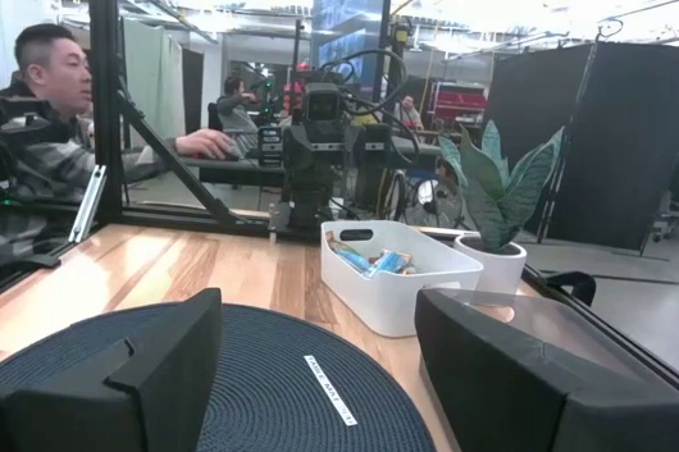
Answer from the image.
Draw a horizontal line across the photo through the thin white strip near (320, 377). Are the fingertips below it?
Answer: No.
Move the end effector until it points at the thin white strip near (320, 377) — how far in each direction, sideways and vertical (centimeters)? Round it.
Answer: Aligning the claw with the thin white strip near (320, 377) in the gripper's own frame takes 3cm right and 21cm down.
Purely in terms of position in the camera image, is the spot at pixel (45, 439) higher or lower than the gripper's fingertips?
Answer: In the camera image, the spot at pixel (45, 439) appears lower than the gripper's fingertips.
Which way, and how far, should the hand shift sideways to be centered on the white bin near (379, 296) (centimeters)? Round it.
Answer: The lateral move that lines the hand up with the white bin near (379, 296) is 10cm right.
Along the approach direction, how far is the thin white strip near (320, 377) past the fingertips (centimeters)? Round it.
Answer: Looking down the gripper's axis, the fingertips are behind the thin white strip near (320, 377) by 22cm.
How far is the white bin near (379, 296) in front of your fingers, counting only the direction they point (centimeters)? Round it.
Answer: Moving straight along its axis, the tool tip reaches the level of the white bin near (379, 296) after 33cm.
